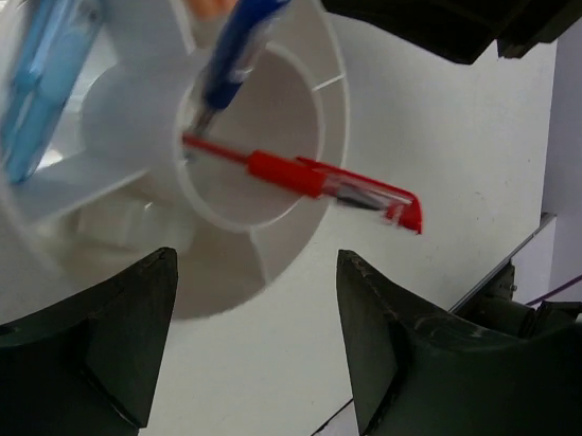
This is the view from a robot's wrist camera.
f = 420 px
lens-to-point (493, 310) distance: 593 millimeters
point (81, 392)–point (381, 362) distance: 59 millimeters
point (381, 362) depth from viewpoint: 89 millimeters
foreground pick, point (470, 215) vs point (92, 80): Point (92, 80)
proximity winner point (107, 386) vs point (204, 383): Point (107, 386)
